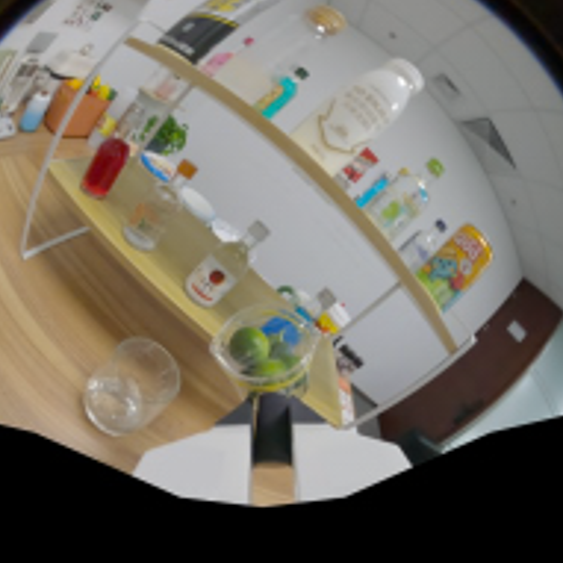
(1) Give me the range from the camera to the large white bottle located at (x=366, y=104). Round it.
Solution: About 6 in
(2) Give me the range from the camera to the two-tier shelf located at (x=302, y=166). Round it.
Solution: About 7 in
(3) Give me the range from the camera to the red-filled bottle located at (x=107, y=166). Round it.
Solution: About 8 in
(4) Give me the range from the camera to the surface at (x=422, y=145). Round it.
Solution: About 66 in
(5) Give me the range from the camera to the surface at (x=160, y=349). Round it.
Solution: About 8 in
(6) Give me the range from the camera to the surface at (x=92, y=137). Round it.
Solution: About 20 in
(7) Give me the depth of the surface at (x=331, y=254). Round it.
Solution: About 83 in
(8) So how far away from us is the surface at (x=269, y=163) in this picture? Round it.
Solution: About 72 in
